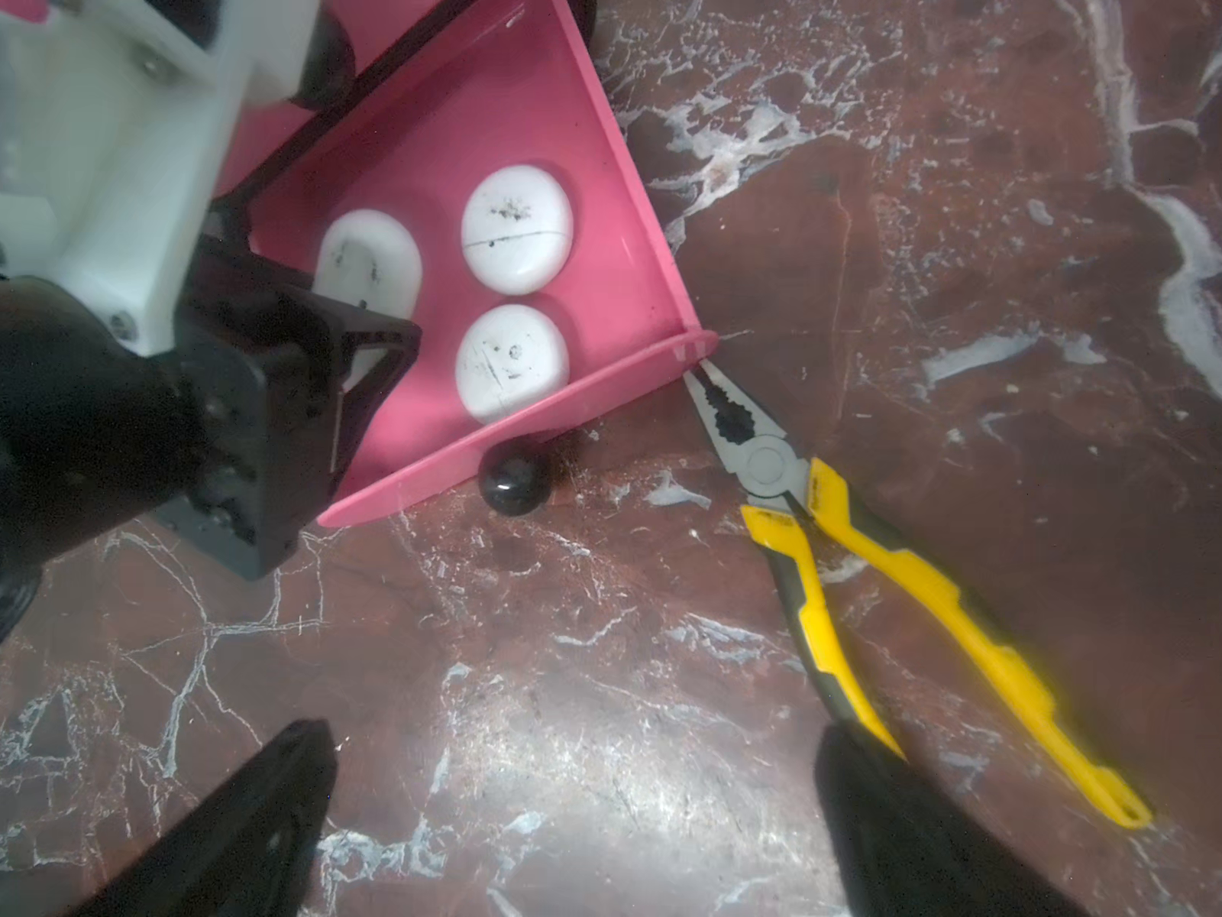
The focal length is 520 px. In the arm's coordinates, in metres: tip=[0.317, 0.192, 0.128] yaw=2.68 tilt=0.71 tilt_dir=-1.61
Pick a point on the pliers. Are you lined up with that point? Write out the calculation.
Pliers: at (794, 488)
Going straight down, the gripper lands at: (671, 642)
Offset right in the image ≈ 0.047 m
Offset up in the image ≈ 0.054 m
Image right, in the arm's axes = (cos(yaw), sin(yaw)) = (cos(2.68), sin(2.68)) = (-0.895, 0.445)
Image up, in the arm's axes = (-sin(yaw), cos(yaw)) = (-0.445, -0.895)
Move = offset right * image right + offset up * image up = 0.047 * (-0.895, 0.445) + 0.054 * (-0.445, -0.895) = (-0.066, -0.027) m
Target = tip + move = (0.317, 0.192) + (-0.066, -0.027) = (0.251, 0.165) m
Distance to move = sqrt((-0.066)^2 + (-0.027)^2) = 0.071 m
Lined up (within 0.02 m)? 0.071 >= 0.02, so no
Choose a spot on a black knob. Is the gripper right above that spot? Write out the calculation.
Black knob: at (515, 479)
Going straight down, the gripper lands at: (671, 642)
Offset right in the image ≈ -0.052 m
Offset up in the image ≈ 0.058 m
Image right, in the arm's axes = (cos(yaw), sin(yaw)) = (cos(2.68), sin(2.68)) = (-0.895, 0.445)
Image up, in the arm's axes = (-sin(yaw), cos(yaw)) = (-0.445, -0.895)
Move = offset right * image right + offset up * image up = -0.052 * (-0.895, 0.445) + 0.058 * (-0.445, -0.895) = (0.021, -0.075) m
Target = tip + move = (0.317, 0.192) + (0.021, -0.075) = (0.338, 0.117) m
Distance to move = sqrt(0.021^2 + (-0.075)^2) = 0.078 m
Lined up (within 0.02 m)? 0.078 >= 0.02, so no
